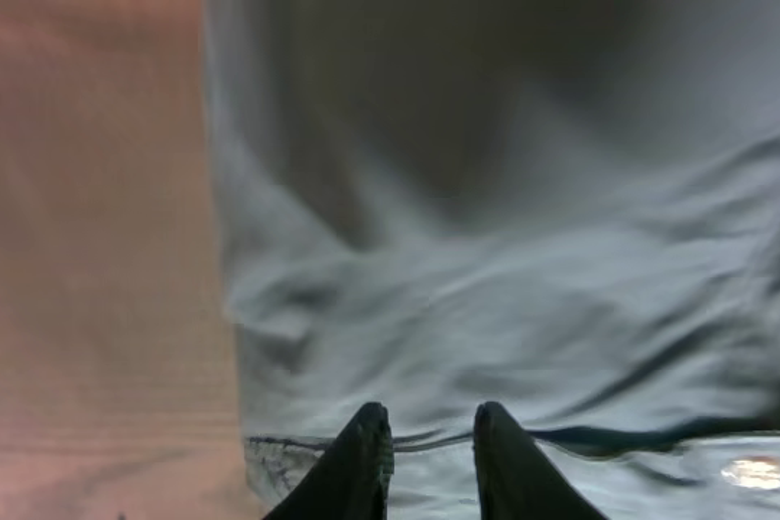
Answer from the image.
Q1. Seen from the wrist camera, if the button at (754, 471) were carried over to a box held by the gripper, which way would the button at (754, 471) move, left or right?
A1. left

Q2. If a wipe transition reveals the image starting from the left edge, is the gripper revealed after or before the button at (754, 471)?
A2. before

